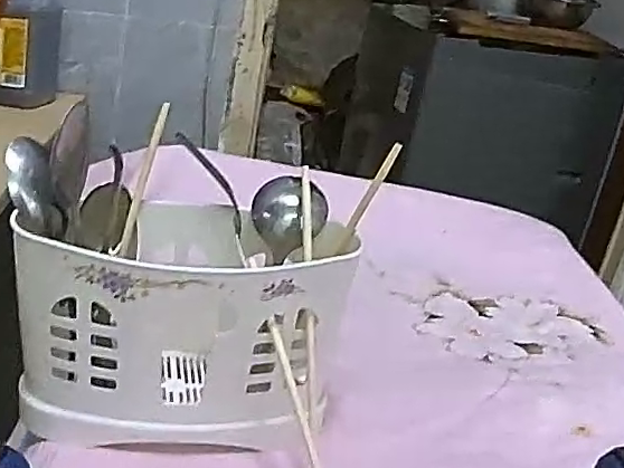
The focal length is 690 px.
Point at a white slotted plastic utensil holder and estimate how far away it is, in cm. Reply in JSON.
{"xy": [133, 350], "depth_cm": 35.2}
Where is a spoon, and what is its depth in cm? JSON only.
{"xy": [276, 213], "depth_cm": 39.5}
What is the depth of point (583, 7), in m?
1.439
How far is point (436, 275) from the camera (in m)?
0.653
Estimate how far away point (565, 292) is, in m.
0.662
